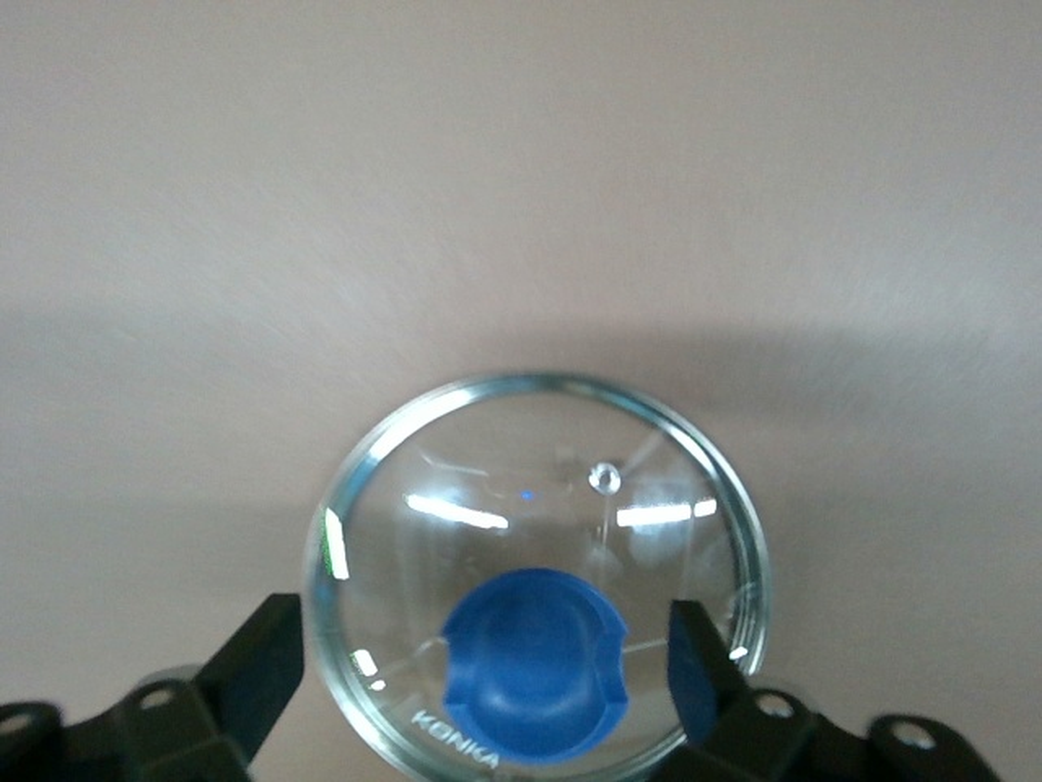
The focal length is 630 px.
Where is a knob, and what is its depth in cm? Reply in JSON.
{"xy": [536, 662], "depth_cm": 18.2}
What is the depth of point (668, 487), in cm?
23.3
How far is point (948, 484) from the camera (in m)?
0.234
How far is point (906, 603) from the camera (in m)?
0.239
